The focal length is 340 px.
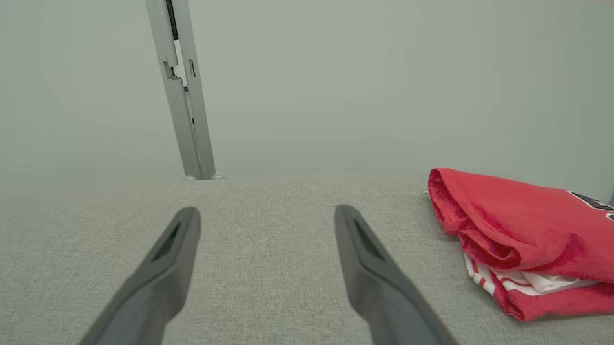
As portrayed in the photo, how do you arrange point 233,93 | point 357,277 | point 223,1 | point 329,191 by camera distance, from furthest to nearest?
point 233,93, point 223,1, point 329,191, point 357,277

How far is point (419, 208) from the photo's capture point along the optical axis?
0.40m

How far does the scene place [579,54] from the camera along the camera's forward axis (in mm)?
729

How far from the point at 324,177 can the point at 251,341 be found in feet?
0.92

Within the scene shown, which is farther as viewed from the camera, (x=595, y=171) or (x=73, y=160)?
(x=595, y=171)

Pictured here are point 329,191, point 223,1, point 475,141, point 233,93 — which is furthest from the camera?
point 475,141

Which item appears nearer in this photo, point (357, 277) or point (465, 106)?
point (357, 277)

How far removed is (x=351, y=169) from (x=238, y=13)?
0.41 meters

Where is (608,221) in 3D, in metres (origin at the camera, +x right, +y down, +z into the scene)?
(0.271, 0.045, 0.339)

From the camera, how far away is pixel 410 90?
740mm

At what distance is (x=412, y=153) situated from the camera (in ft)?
2.63

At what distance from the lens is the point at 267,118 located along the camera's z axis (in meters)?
0.75

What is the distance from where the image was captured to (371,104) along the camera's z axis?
2.454 ft

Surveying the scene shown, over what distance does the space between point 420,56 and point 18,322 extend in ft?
2.44

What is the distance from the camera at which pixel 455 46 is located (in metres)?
0.71

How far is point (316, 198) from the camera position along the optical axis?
0.42 metres

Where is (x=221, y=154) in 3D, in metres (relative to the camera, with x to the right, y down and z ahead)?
(-0.198, -0.042, 0.780)

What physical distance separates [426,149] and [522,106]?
0.655 ft

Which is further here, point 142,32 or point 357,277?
point 142,32

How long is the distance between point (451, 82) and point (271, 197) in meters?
0.50

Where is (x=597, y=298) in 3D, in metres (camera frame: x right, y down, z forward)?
(0.214, 0.093, 0.272)

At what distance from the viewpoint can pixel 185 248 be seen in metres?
0.09

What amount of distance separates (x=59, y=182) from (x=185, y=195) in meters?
0.59
